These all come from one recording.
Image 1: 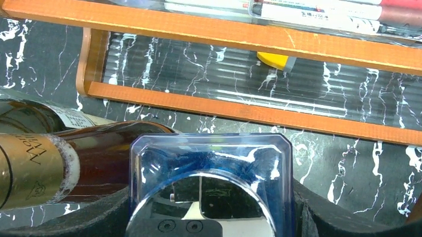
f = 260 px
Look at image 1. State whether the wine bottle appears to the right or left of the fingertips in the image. Left
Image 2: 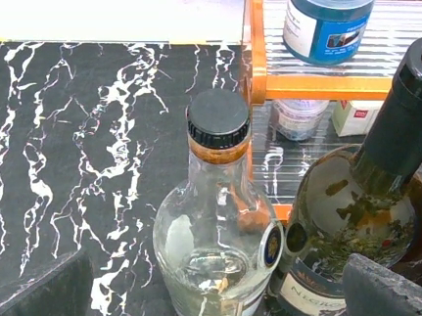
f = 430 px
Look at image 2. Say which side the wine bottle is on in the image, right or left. Right
